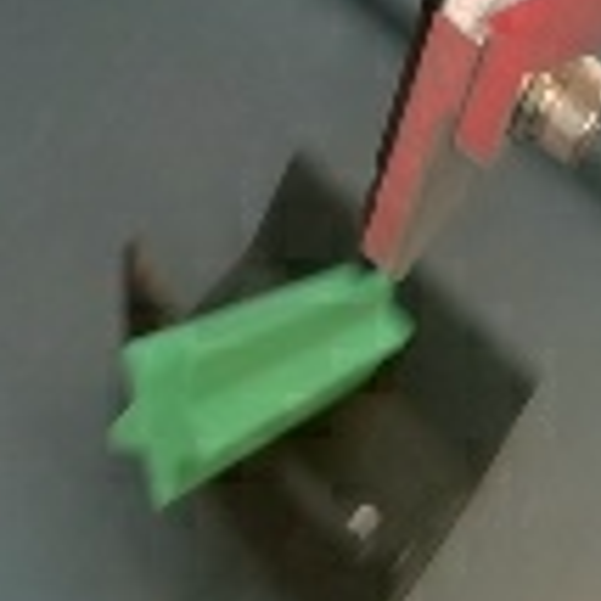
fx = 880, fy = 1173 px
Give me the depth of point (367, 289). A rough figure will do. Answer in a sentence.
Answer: Point (367, 289) has a depth from the camera of 0.36m.
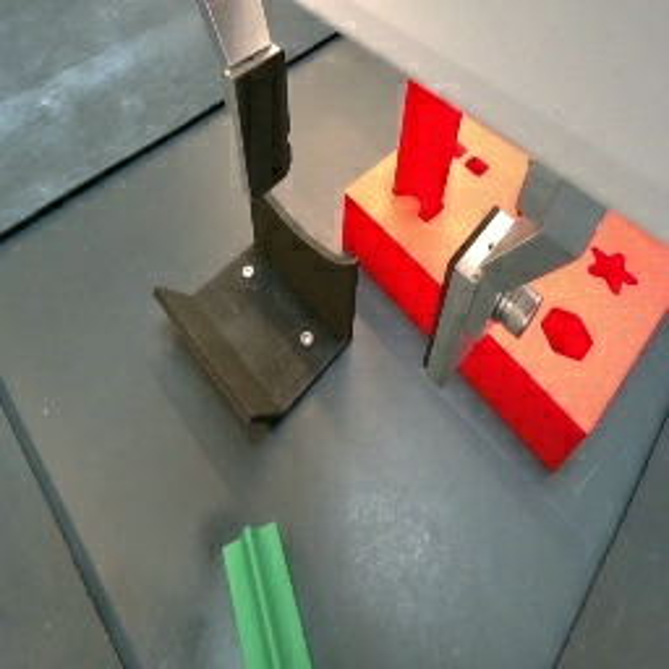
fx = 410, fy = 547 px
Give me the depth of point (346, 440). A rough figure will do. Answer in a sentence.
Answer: Point (346, 440) has a depth from the camera of 0.31m.
